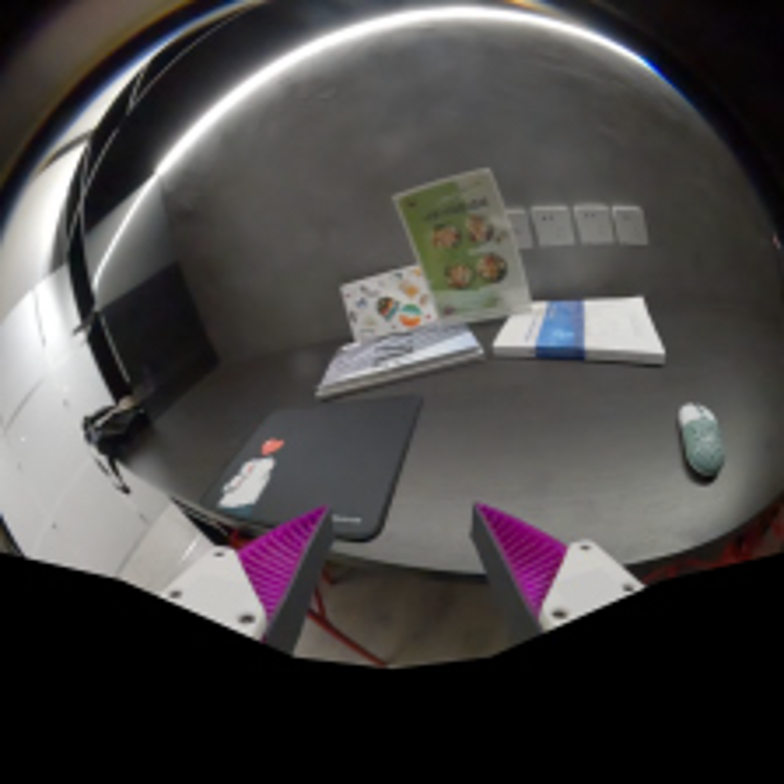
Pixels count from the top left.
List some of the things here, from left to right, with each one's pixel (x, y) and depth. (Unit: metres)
1. black mouse pad: [344, 460]; 0.372 m
2. white and blue book: [369, 362]; 0.597 m
3. white patterned card: [390, 302]; 0.709 m
4. green menu sign: [456, 225]; 0.535 m
5. white wall socket: [519, 218]; 0.537 m
6. white wall socket: [554, 225]; 0.517 m
7. white wall socket: [593, 222]; 0.475 m
8. white and blue book: [624, 330]; 0.394 m

